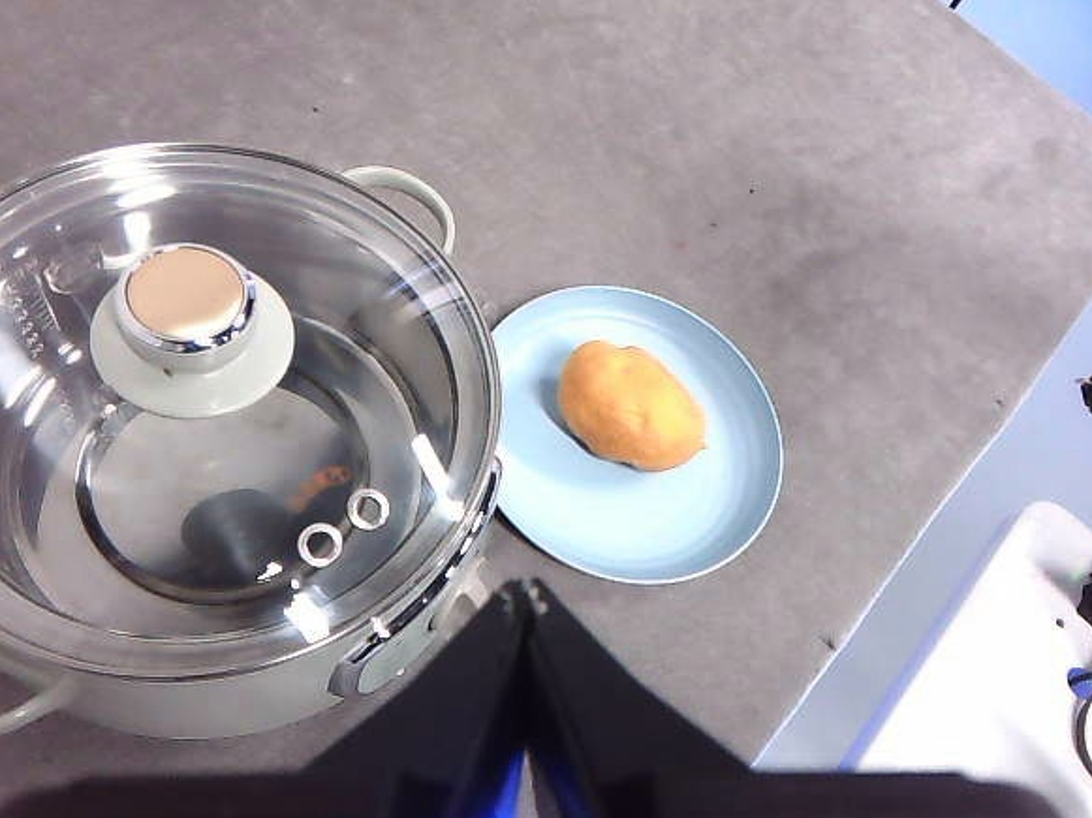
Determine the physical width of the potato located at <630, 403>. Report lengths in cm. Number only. 9.4
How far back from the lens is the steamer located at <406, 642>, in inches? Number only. 14.5
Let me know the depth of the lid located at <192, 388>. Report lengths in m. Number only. 0.311
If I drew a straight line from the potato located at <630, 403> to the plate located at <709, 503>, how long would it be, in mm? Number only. 85
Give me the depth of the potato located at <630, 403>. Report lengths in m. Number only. 0.492
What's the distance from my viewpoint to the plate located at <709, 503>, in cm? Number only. 52.3
